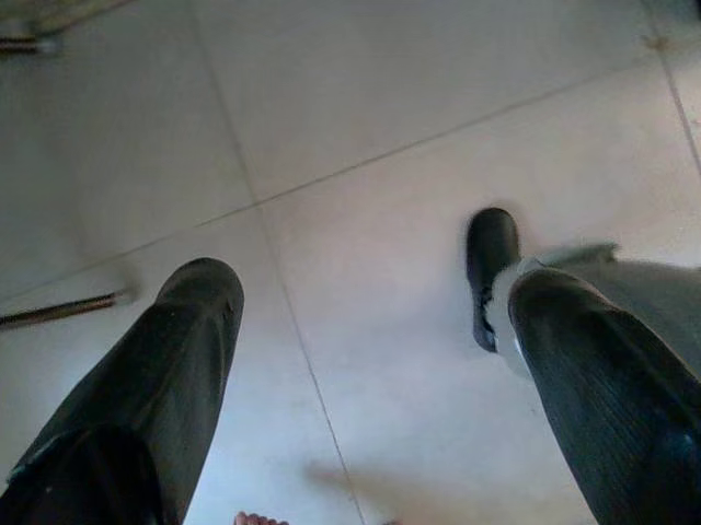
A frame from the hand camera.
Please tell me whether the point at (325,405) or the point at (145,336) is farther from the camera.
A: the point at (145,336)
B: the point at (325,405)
B
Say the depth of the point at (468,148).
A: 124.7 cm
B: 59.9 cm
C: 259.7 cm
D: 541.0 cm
B
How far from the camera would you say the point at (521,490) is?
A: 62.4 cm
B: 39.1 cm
A
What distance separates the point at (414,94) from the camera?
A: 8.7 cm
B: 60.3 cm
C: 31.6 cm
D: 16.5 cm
B
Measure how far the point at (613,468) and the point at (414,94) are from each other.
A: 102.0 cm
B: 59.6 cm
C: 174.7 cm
B
